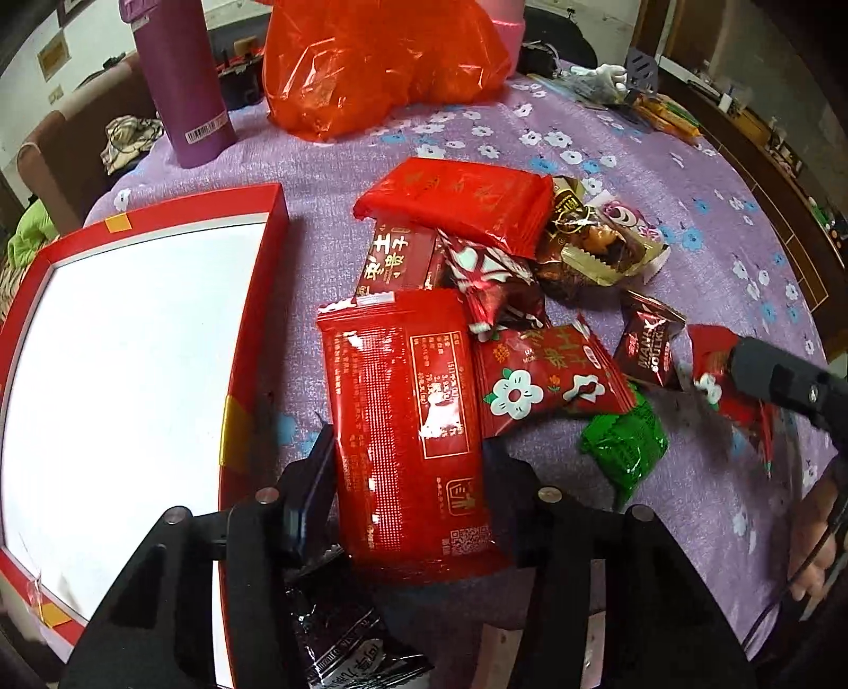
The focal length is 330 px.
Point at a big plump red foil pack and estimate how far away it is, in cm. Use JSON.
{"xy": [413, 515], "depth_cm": 9.3}
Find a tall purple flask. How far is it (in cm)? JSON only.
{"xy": [207, 125], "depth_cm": 19.6}
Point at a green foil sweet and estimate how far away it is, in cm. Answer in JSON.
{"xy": [628, 443], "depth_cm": 10.7}
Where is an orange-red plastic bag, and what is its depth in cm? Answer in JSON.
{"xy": [313, 91], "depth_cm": 19.2}
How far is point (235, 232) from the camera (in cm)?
17.0
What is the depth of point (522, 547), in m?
0.062
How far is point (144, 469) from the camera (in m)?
0.106
